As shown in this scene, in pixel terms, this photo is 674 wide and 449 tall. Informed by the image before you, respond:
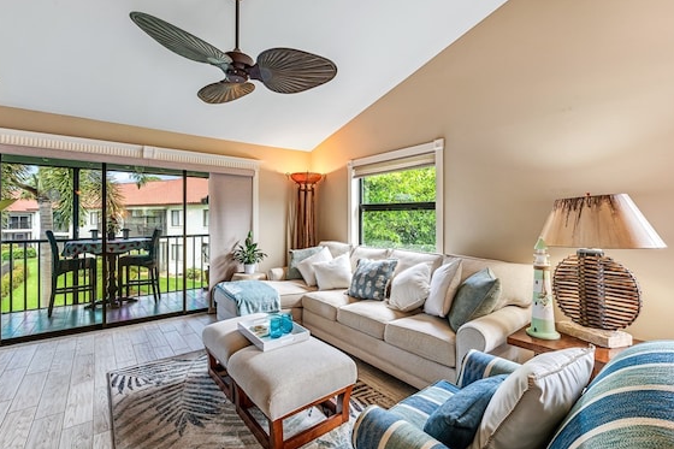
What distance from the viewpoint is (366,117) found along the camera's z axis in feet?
13.3

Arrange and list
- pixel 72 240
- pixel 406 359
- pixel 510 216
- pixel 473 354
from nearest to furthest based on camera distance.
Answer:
1. pixel 473 354
2. pixel 406 359
3. pixel 510 216
4. pixel 72 240

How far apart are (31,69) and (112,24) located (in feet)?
3.16

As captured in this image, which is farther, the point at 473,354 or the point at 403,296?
the point at 403,296

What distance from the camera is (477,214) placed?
9.85ft

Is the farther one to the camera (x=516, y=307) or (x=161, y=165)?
(x=161, y=165)

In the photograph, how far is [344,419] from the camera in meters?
1.96

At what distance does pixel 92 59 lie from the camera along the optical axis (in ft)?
8.31

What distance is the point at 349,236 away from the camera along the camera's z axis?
4313 mm

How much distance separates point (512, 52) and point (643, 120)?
3.57ft

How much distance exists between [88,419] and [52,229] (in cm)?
250

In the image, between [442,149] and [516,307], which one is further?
[442,149]

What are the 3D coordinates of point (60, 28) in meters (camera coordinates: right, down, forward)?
(-2.08, -1.47, 2.20)

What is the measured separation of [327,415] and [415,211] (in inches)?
92.5

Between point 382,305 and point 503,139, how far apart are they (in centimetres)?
182

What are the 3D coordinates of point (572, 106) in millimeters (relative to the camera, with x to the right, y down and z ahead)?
(1744, -880, 2395)

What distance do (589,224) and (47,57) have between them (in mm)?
4018

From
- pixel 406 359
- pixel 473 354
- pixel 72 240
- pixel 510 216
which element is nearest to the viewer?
pixel 473 354

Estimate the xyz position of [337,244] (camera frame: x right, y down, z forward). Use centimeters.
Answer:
(0, 27, 417)

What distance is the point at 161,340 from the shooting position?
3196 mm

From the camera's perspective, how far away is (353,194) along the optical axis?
14.0 feet

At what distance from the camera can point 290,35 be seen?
2.59 metres

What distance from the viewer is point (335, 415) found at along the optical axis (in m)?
1.94
